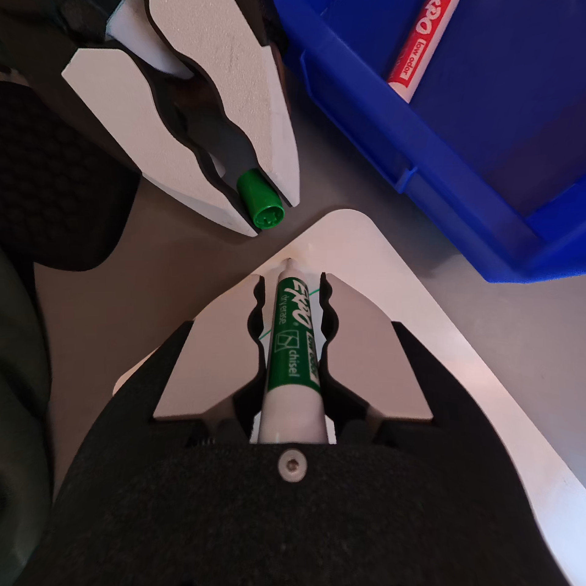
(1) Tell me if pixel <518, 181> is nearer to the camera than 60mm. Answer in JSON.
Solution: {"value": false}
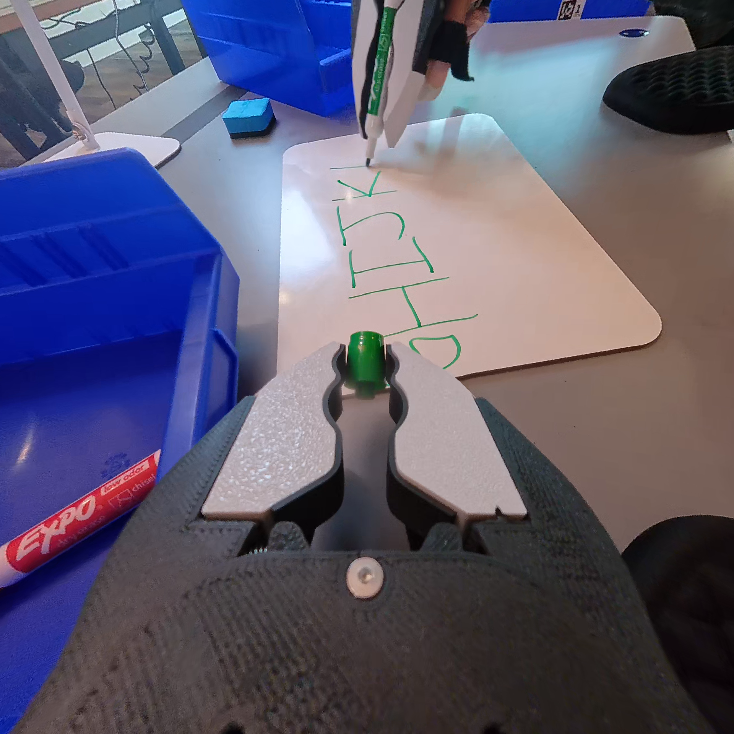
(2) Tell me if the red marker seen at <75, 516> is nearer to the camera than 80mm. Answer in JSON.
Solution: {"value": false}
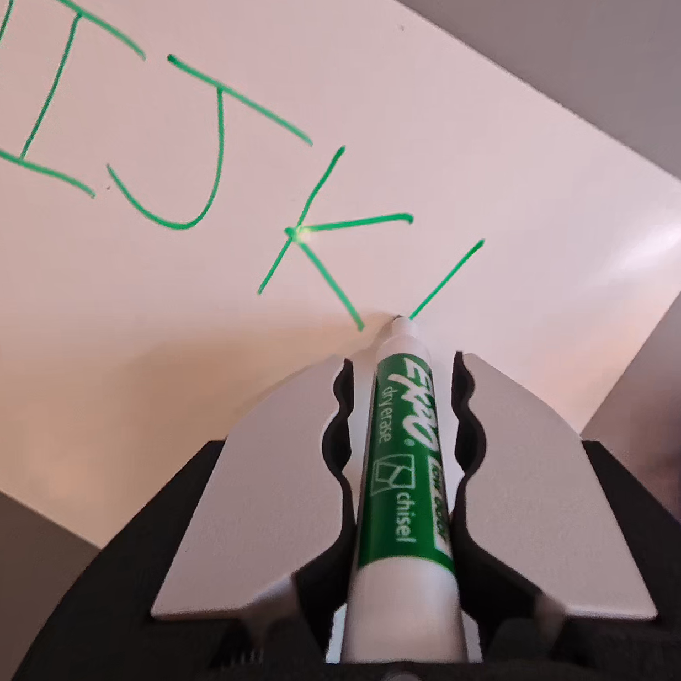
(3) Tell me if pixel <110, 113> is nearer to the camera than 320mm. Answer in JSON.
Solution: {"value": true}
